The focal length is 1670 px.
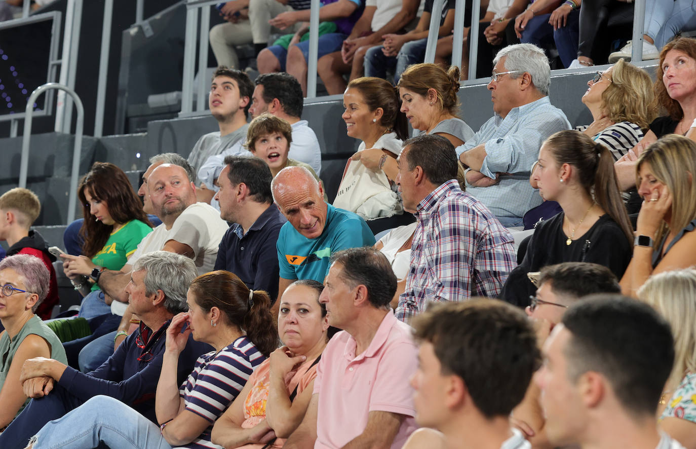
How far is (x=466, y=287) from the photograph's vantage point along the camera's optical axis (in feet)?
18.1

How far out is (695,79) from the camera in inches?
242

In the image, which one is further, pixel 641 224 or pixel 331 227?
pixel 331 227

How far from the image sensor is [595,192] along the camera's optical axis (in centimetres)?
513

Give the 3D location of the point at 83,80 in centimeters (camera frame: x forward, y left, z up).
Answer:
(1421, 224, 122)

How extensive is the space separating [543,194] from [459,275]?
0.44 metres

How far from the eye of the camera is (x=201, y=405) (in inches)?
224

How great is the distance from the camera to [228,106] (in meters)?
10.3

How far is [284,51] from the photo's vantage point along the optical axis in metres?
12.1

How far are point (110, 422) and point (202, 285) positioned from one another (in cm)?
64

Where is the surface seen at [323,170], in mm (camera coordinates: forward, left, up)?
(10125, 145, 329)

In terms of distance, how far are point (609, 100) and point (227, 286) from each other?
6.14ft

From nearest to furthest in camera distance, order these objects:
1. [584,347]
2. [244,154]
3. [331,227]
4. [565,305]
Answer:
[584,347], [565,305], [331,227], [244,154]

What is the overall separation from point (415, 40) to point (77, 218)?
135 inches

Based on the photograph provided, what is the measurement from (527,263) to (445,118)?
2680 mm

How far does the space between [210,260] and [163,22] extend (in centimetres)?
622

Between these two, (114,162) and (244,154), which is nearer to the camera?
(244,154)

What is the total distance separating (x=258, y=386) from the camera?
5539 mm

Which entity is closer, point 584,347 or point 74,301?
point 584,347

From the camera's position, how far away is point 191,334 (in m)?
6.48

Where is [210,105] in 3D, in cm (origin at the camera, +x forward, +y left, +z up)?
(1026, 84, 73)

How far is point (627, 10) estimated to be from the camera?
8484mm

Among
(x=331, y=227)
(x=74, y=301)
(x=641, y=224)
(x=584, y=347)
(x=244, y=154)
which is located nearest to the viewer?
(x=584, y=347)
